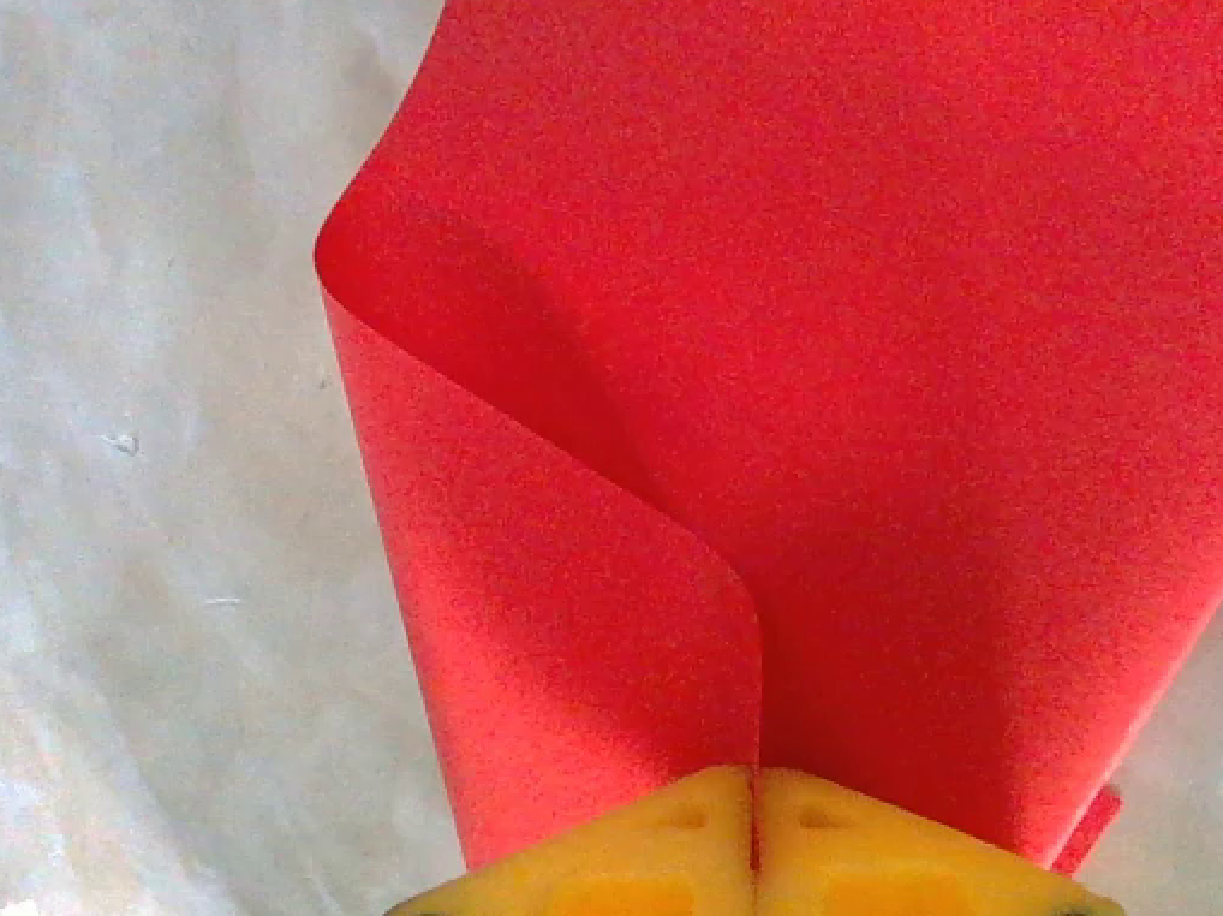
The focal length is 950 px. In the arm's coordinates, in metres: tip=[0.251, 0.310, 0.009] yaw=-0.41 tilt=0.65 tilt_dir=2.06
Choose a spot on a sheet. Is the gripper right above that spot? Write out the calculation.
Sheet: pixel (938, 354)
Spot straight below the gripper: (755, 814)
Error right in the picture: about 0.019 m
Error up in the picture: about 0.045 m
Picture right, in the arm's axes = (cos(yaw), sin(yaw)) = (cos(-0.41), sin(-0.41)) = (0.917, -0.399)
Picture up, in the arm's axes = (-sin(yaw), cos(yaw)) = (0.399, 0.917)
Move = error right * picture right + error up * picture up = 0.019 * (0.917, -0.399) + 0.045 * (0.399, 0.917) = (0.035, 0.034) m
Target = tip + move = (0.251, 0.310) + (0.035, 0.034) = (0.286, 0.344) m
Distance to move = sqrt(0.035^2 + 0.034^2) = 0.049 m
Lined up (within 0.02 m)? 0.049 >= 0.02, so no
